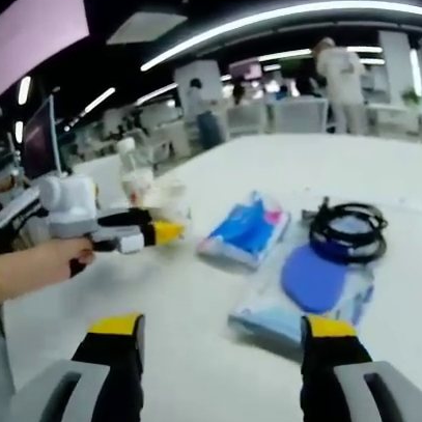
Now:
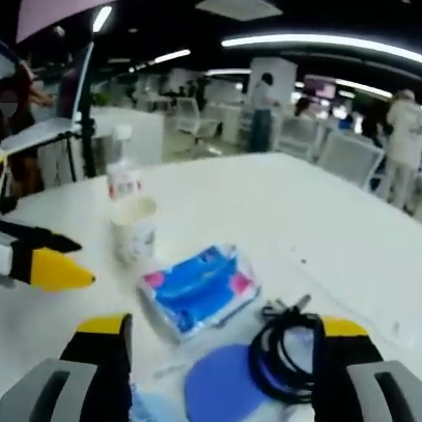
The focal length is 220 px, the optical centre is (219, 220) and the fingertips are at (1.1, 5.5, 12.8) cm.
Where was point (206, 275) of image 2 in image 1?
[245, 220]
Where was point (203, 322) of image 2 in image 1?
[264, 249]
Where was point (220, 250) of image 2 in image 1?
[244, 204]
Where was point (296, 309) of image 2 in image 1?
[324, 206]
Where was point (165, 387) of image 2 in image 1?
[272, 296]
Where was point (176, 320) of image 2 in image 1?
[247, 254]
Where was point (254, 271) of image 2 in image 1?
[279, 202]
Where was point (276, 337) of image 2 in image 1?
[324, 226]
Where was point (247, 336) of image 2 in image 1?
[303, 238]
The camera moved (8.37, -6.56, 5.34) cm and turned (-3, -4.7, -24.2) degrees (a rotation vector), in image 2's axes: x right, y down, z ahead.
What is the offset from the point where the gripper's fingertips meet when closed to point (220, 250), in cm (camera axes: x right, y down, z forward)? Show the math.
Match in image 1: (244, 204)
Lens distortion: small
Corrected for the turn = (244, 204) rotated by (3, 4.7, 24.2) degrees = (269, 208)
Shift in x = 269 - 220 = 49 px
Pixels from centre = 269 - 219 = 50 px
Depth = (focal length * move right - pixels from centre * move ahead) / shift = (220 * 8.37 - 50 * 5.34) / 49 = (1841.4 - 267) / 49 = 1574.4 / 49 = 32.1 cm
Right of the camera = (x - centre x) * depth / focal length = (220 - 219) * 32.1 / 220 = 0.1 cm
Down from the camera = (y - centre y) * depth / focal length = (250 - 220) * 32.1 / 220 = 4.4 cm
From the fingertips = (right, down, depth) - fingertips = (0.1, 4.4, 32.1) - (1.1, 5.5, 12.8) = (-1.0, -1.1, 19.3) cm
Between the fingers? no
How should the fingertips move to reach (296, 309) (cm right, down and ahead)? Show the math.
Match in image 1: (324, 206)
Lens distortion: too large to triangulate
Estimated depth ~ 21.8 cm
Right of the camera ~ 8.4 cm
Down from the camera ~ 9.8 cm
From the fingertips = (right, down, depth) - fingertips = (8.4, 9.8, 21.8) - (1.1, 5.5, 12.8) = (7.3, 4.3, 9.0) cm
Between the fingers? no
